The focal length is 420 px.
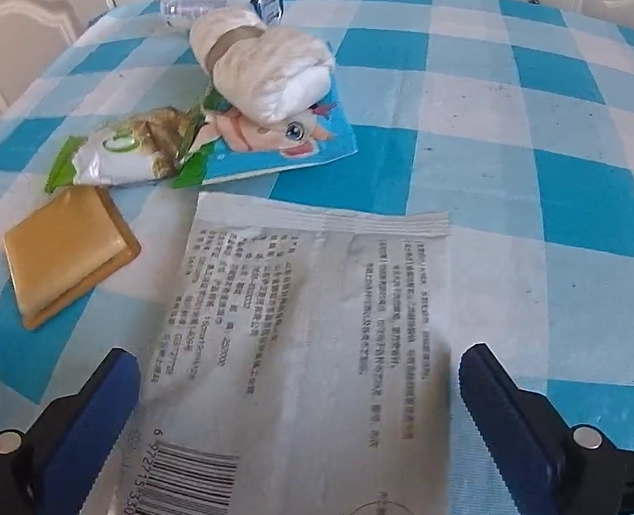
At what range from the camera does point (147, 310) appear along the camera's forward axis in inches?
5.84

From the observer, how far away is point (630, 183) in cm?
16.0

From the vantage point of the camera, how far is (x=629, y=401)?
108 millimetres

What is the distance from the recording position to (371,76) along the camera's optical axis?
0.223 metres

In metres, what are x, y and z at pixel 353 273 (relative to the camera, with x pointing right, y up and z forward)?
(0.013, -0.006, 0.147)

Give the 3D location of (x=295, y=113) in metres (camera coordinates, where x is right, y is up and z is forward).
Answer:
(-0.009, 0.060, 0.168)

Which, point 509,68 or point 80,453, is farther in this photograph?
point 509,68

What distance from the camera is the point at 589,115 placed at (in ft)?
0.621

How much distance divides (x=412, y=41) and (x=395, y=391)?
222mm

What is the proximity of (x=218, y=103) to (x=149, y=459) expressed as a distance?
0.520 ft

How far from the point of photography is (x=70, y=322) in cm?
14.8

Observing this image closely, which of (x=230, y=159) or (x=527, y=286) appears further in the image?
(x=230, y=159)

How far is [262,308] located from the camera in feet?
0.464

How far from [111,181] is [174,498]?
13.6 cm

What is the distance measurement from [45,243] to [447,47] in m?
0.254

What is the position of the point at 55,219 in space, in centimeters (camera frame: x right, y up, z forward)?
(-12.0, 1.6, 16.6)

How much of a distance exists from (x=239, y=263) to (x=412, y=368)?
0.237 ft

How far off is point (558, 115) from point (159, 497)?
9.66 inches

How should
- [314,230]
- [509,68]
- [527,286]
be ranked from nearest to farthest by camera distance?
[527,286] → [314,230] → [509,68]

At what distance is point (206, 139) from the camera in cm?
17.3

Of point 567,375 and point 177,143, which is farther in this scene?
point 177,143

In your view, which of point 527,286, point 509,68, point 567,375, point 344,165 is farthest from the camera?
point 509,68

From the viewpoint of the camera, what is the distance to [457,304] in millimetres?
138
